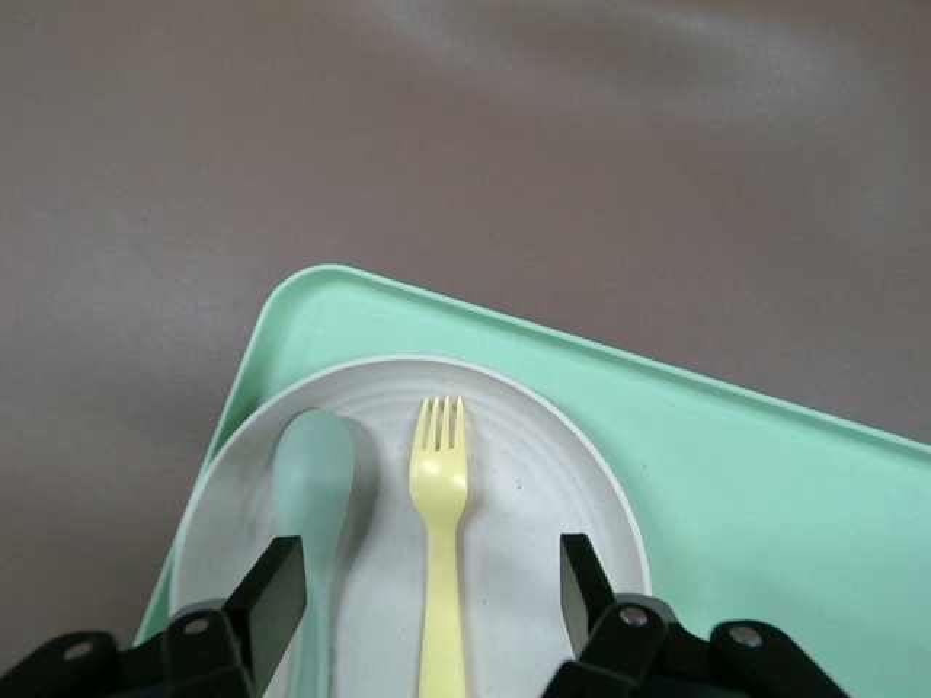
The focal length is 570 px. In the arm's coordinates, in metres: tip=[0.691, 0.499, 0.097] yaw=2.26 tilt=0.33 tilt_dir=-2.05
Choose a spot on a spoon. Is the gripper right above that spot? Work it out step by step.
Spoon: pixel (314, 457)
Where the gripper would land: (469, 521)
Offset right in the picture ≈ -0.060 m
Offset up in the picture ≈ 0.029 m
Picture right, in the arm's axes = (cos(yaw), sin(yaw)) = (cos(2.26), sin(2.26)) = (-0.636, 0.772)
Picture up, in the arm's axes = (-sin(yaw), cos(yaw)) = (-0.772, -0.636)
Move = offset right × picture right + offset up × picture up = -0.060 × (-0.636, 0.772) + 0.029 × (-0.772, -0.636) = (0.016, -0.065) m
Goal = tip + move = (0.691, 0.499) + (0.016, -0.065) = (0.707, 0.434) m
Length of the move = √(0.016² + (-0.065)²) = 0.067 m
Lined up (within 0.02 m)? 0.067 ≥ 0.02, so no
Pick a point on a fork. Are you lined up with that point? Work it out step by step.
Fork: pixel (438, 476)
Where the gripper would land: (469, 521)
Offset right in the picture ≈ -0.010 m
Offset up in the picture ≈ 0.020 m
Picture right, in the arm's axes = (cos(yaw), sin(yaw)) = (cos(2.26), sin(2.26)) = (-0.636, 0.772)
Picture up, in the arm's axes = (-sin(yaw), cos(yaw)) = (-0.772, -0.636)
Move = offset right × picture right + offset up × picture up = -0.010 × (-0.636, 0.772) + 0.020 × (-0.772, -0.636) = (-0.009, -0.020) m
Goal = tip + move = (0.691, 0.499) + (-0.009, -0.020) = (0.682, 0.479) m
Length of the move = √((-0.009)² + (-0.020)²) = 0.022 m
Lined up (within 0.02 m)? 0.022 ≥ 0.02, so no
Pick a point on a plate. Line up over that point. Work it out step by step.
Plate: pixel (541, 483)
Where the gripper would land: (469, 521)
Offset right in the picture ≈ 0.033 m
Offset up in the picture ≈ 0.016 m
Picture right, in the arm's axes = (cos(yaw), sin(yaw)) = (cos(2.26), sin(2.26)) = (-0.636, 0.772)
Picture up, in the arm's axes = (-sin(yaw), cos(yaw)) = (-0.772, -0.636)
Move = offset right × picture right + offset up × picture up = 0.033 × (-0.636, 0.772) + 0.016 × (-0.772, -0.636) = (-0.033, 0.015) m
Goal = tip + move = (0.691, 0.499) + (-0.033, 0.015) = (0.658, 0.514) m
Length of the move = √((-0.033)² + 0.015²) = 0.036 m
Lined up before the move (within 0.02 m)? 0.036 ≥ 0.02, so no
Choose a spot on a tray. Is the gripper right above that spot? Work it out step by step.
Tray: pixel (783, 515)
Where the gripper would land: (469, 521)
Offset right in the picture ≈ 0.134 m
Offset up in the picture ≈ 0.001 m
Picture right, in the arm's axes = (cos(yaw), sin(yaw)) = (cos(2.26), sin(2.26)) = (-0.636, 0.772)
Picture up, in the arm's axes = (-sin(yaw), cos(yaw)) = (-0.772, -0.636)
Move = offset right × picture right + offset up × picture up = 0.134 × (-0.636, 0.772) + 0.001 × (-0.772, -0.636) = (-0.086, 0.103) m
Goal = tip + move = (0.691, 0.499) + (-0.086, 0.103) = (0.605, 0.602) m
Length of the move = √((-0.086)² + 0.103²) = 0.134 m
Lined up (within 0.02 m)? 0.134 ≥ 0.02, so no
